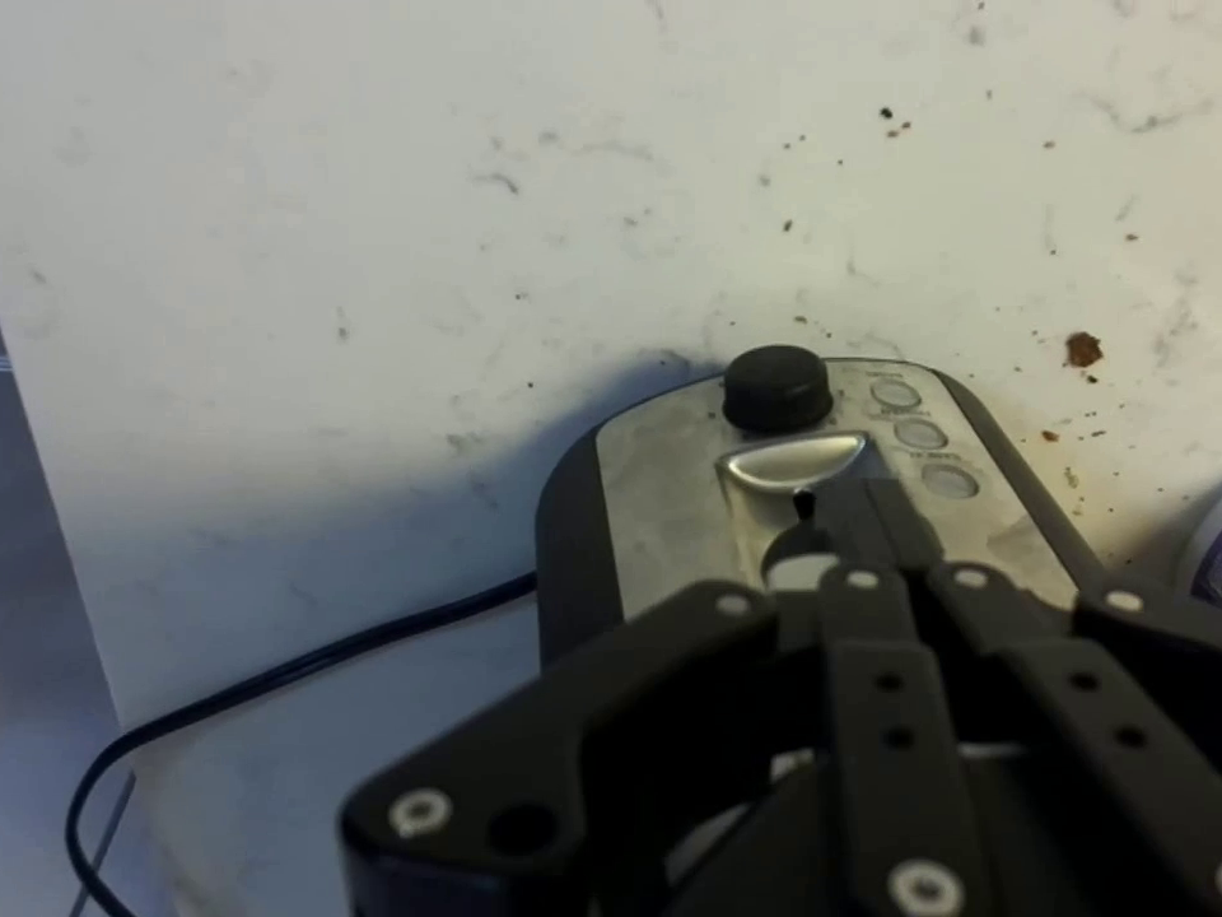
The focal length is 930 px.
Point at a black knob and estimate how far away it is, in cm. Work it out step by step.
Pixel: (778, 394)
Opposite edges: (724, 390), (829, 390)
Size in pixels = 829 − 724 = 105 px
Actual size ≈ 2.7 cm
Distance from the camera = focal length × actual size ÷ size in pixels = 930 × 2.7 ÷ 105 = 23.9 cm
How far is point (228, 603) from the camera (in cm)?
30.6
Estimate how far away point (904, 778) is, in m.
0.08
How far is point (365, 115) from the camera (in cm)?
23.3
